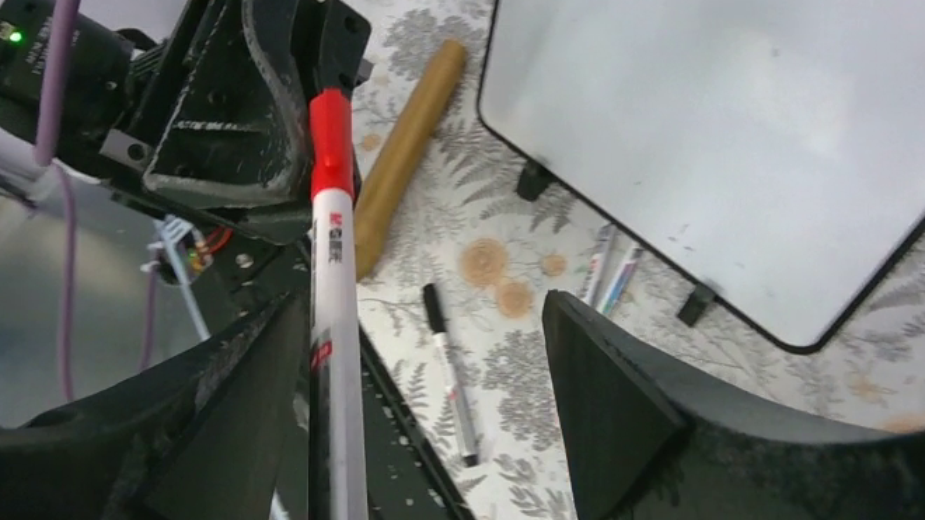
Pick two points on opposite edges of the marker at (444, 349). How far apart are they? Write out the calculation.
Physical size ≈ 13.9 cm
Opposite edges: (430, 285), (472, 465)
Apparent size = √((472 − 430)² + (465 − 285)²) = 185 px
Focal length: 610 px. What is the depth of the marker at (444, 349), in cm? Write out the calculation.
Distance = focal length × physical size ÷ apparent size = 610 × 13.9 ÷ 185 = 45.8 cm
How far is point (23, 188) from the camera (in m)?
0.82
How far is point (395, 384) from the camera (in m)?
0.48
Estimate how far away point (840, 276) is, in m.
0.32
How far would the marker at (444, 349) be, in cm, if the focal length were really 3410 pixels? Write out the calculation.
Distance = focal length × physical size ÷ apparent size = 3410 × 13.9 ÷ 185 = 256.2 cm
